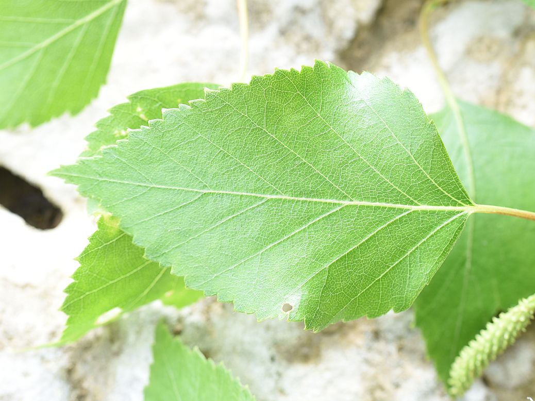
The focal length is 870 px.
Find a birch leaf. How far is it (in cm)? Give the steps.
Location: (290, 193)
Endpoints: (55, 173), (471, 206)
Size in pixels = sqrt((471 - 55)^2 + (206 - 173)^2) = 417 px
Physical size ≈ 5.0 cm
Depth = focal length * physical size / size in pixels = 870 * 5.0 / 417 = 10.4 cm
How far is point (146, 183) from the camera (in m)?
0.100
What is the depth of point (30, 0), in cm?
12.5
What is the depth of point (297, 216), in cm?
10.5
